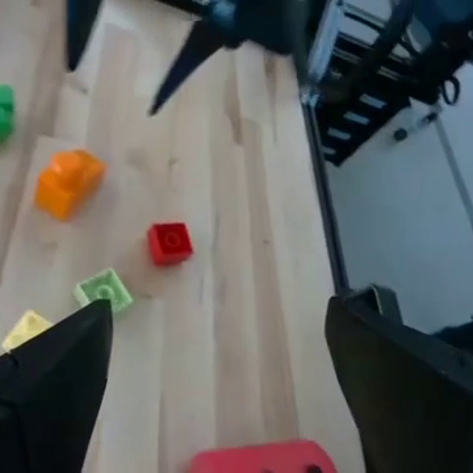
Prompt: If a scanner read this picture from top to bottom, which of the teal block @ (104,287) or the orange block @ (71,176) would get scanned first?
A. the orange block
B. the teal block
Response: A.

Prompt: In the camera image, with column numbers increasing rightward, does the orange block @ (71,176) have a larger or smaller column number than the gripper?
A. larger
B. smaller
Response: B.

